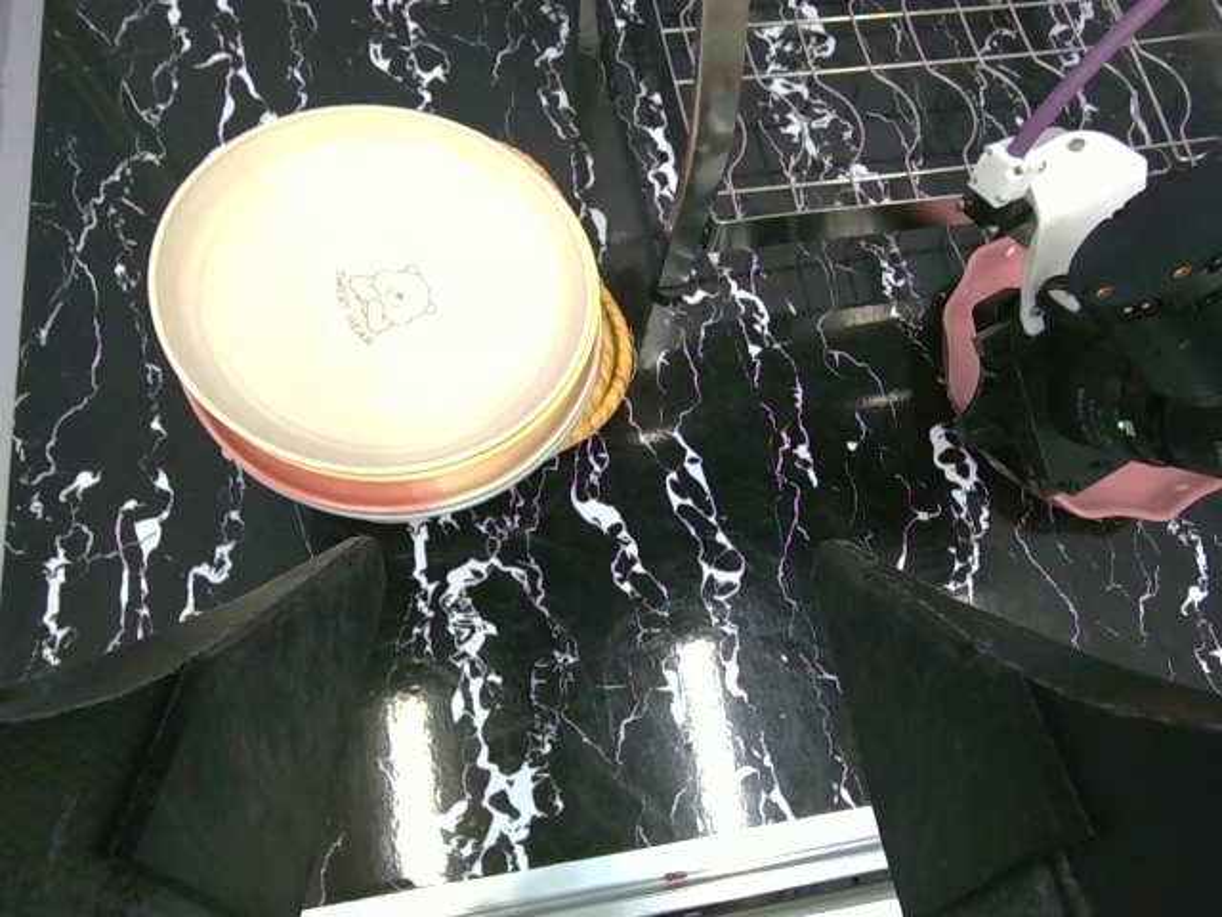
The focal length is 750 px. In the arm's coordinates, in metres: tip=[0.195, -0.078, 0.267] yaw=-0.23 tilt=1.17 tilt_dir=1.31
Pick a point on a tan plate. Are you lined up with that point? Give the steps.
Tan plate: at (375, 287)
Spot straight below the gripper: (570, 646)
Offset right in the picture ≈ -0.102 m
Offset up in the picture ≈ 0.163 m
Picture right, in the arm's axes = (cos(yaw), sin(yaw)) = (cos(-0.23), sin(-0.23)) = (0.974, -0.228)
Picture up, in the arm's axes = (-sin(yaw), cos(yaw)) = (0.228, 0.974)
Move = offset right · picture right + offset up · picture up = -0.102 · (0.974, -0.228) + 0.163 · (0.228, 0.974) = (-0.062, 0.182) m
Target = tip + move = (0.195, -0.078) + (-0.062, 0.182) = (0.133, 0.104) m
Distance to move = √((-0.062)² + 0.182²) = 0.192 m
Lined up (within 0.02 m)? 0.192 ≥ 0.02, so no
